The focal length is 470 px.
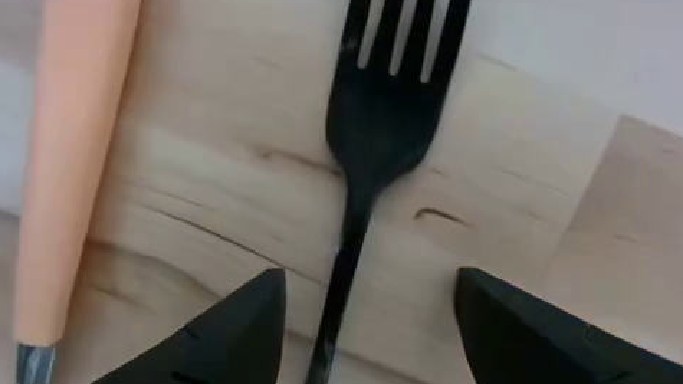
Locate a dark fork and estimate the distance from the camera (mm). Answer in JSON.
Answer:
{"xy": [368, 128], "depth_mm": 106}

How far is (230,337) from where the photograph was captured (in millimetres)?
69

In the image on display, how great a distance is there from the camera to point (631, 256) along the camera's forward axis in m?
0.103

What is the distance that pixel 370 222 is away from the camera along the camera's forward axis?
0.352 ft

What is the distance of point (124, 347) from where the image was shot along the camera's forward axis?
113 mm

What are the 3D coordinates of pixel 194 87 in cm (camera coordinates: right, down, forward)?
(-3.4, -2.4, 10.8)

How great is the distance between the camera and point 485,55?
10.3cm

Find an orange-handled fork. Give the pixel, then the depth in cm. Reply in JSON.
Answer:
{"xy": [75, 173], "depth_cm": 10.6}

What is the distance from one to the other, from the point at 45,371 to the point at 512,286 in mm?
113

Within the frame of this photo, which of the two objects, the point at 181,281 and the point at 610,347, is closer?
the point at 610,347

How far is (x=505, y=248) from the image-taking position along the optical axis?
0.105 m

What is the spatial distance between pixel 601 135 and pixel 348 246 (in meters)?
0.061

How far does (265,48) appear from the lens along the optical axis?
107 millimetres

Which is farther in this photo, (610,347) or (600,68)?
(600,68)

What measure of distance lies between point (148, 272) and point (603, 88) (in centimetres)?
11.1

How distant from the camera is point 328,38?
106 mm

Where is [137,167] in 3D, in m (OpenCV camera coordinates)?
(-0.048, -0.006, 0.111)

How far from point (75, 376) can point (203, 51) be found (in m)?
0.086
